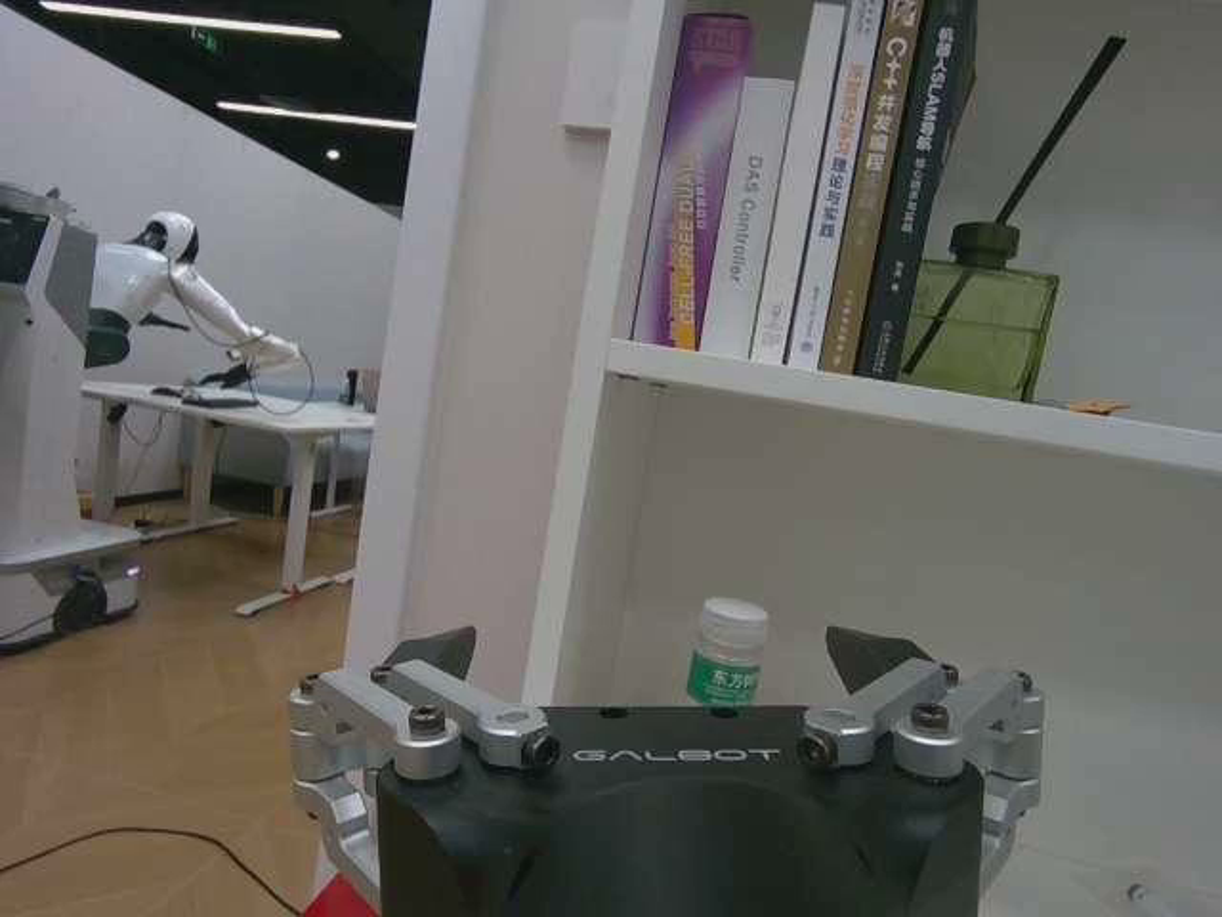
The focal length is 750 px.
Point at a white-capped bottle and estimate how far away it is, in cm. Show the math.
Pixel: (726, 652)
Edges: (696, 648), (760, 658)
Size in the image = √((760 − 696)² + (658 − 648)²) = 65 px
Actual size ≈ 3.7 cm
Distance from the camera = focal length × actual size / size in the image = 750 × 3.7 / 65 = 42.7 cm
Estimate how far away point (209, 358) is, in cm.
397.6
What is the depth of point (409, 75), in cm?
587.5
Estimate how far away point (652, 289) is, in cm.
46.2
